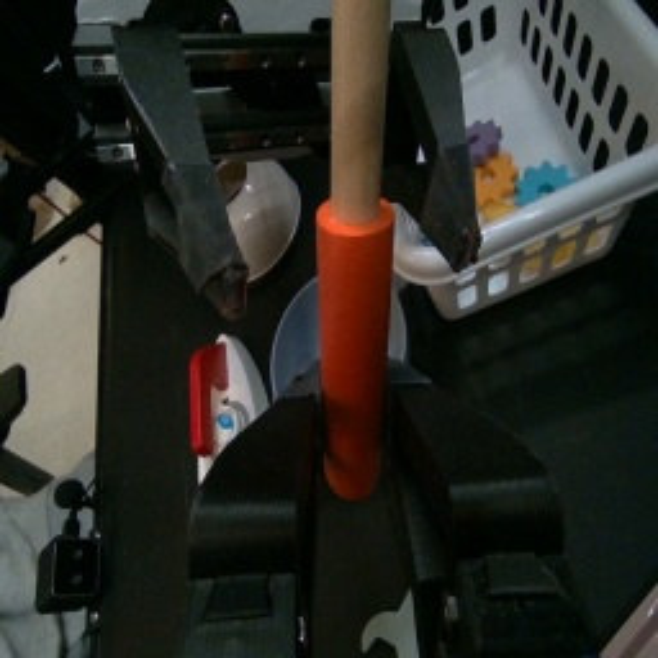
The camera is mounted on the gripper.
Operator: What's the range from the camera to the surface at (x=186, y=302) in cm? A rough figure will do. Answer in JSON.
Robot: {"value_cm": 57}
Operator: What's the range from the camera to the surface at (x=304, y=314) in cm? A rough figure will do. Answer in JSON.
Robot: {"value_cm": 45}
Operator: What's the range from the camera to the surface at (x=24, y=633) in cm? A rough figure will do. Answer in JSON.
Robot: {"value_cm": 45}
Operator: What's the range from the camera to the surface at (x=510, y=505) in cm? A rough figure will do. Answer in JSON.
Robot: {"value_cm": 7}
